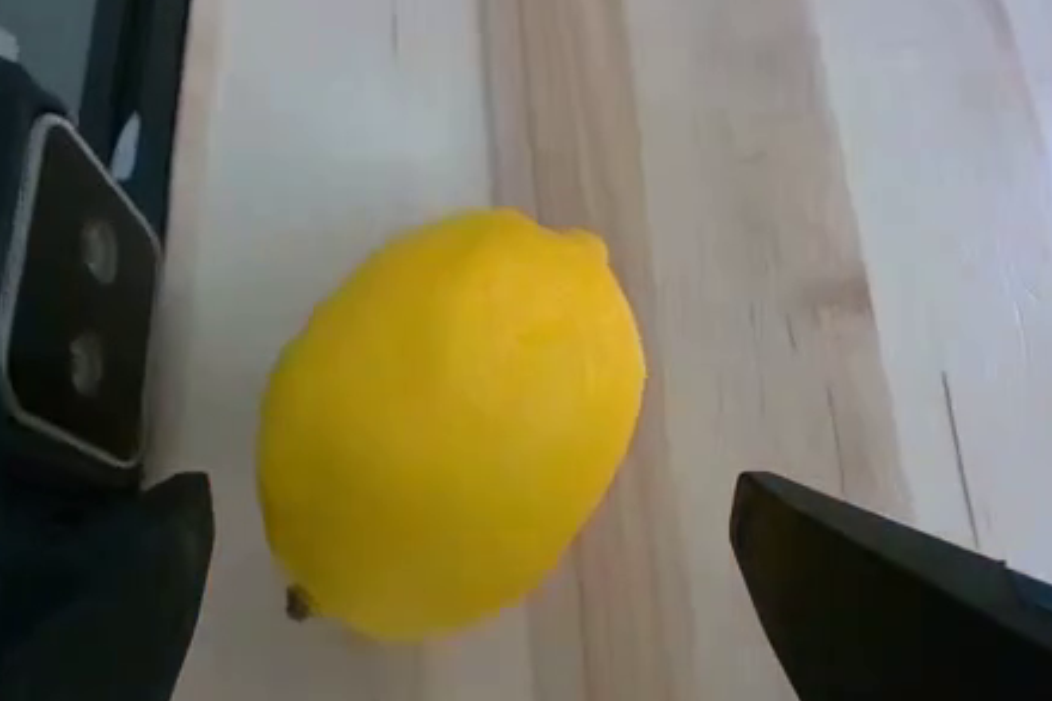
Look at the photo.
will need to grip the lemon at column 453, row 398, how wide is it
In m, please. 0.045m
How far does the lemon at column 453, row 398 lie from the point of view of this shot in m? 0.094m
